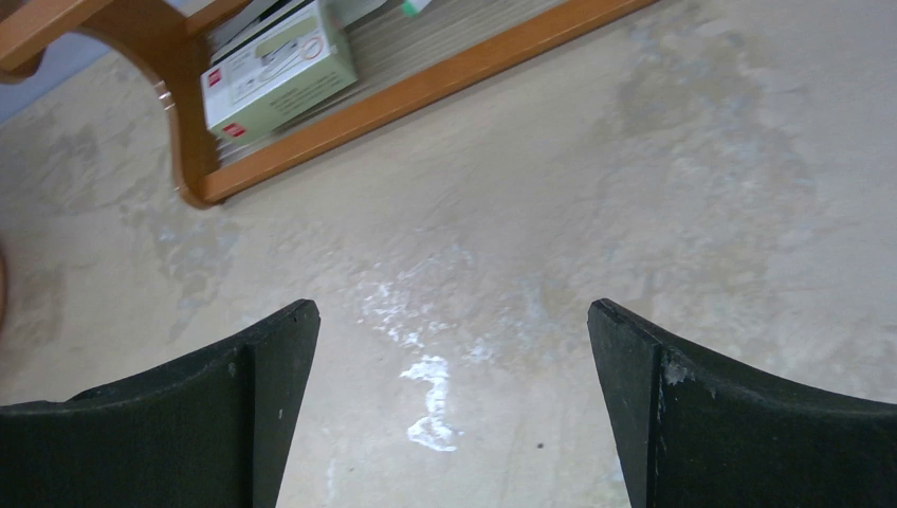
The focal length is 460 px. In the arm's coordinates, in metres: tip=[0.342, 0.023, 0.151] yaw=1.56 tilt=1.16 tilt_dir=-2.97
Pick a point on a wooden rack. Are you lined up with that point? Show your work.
Wooden rack: at (444, 88)
Where the gripper would land if lowered vertically: (543, 335)
Offset right in the image ~ -0.054 m
Offset up in the image ~ 0.163 m
Image right, in the arm's axes = (cos(yaw), sin(yaw)) = (cos(1.56), sin(1.56)) = (0.011, 1.000)
Image up, in the arm's axes = (-sin(yaw), cos(yaw)) = (-1.000, 0.011)
Move = offset right * image right + offset up * image up = -0.054 * (0.011, 1.000) + 0.163 * (-1.000, 0.011) = (-0.164, -0.052) m
Target = tip + move = (0.342, 0.023) + (-0.164, -0.052) = (0.178, -0.029) m
Length of the move = sqrt((-0.164)**2 + (-0.052)**2) = 0.172 m
Lined up (within 0.02 m)? 0.172 >= 0.02, so no
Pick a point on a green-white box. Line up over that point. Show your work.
Green-white box: at (277, 68)
Where the gripper would land if lowered vertically: (543, 335)
Offset right in the image ~ -0.161 m
Offset up in the image ~ 0.182 m
Image right, in the arm's axes = (cos(yaw), sin(yaw)) = (cos(1.56), sin(1.56)) = (0.011, 1.000)
Image up, in the arm's axes = (-sin(yaw), cos(yaw)) = (-1.000, 0.011)
Move = offset right * image right + offset up * image up = -0.161 * (0.011, 1.000) + 0.182 * (-1.000, 0.011) = (-0.184, -0.159) m
Target = tip + move = (0.342, 0.023) + (-0.184, -0.159) = (0.158, -0.136) m
Length of the move = sqrt((-0.184)**2 + (-0.159)**2) = 0.243 m
Already lined up (within 0.02 m)? 0.243 >= 0.02, so no
